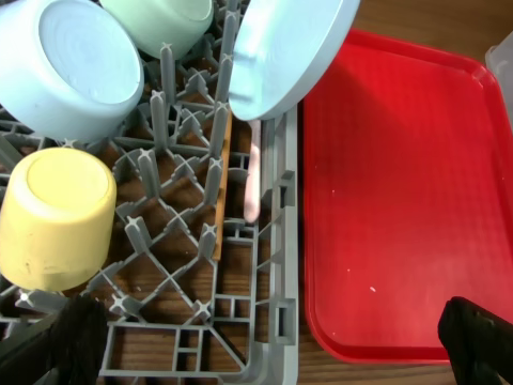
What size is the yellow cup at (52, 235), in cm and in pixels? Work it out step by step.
Real size ≈ 9.3 cm
Edge pixels: (44, 290), (66, 147)
Size in the image = √((66 - 44)² + (290 - 147)²) = 145 px
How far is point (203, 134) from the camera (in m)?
0.372
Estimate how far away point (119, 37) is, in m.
0.289
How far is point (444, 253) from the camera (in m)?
0.390
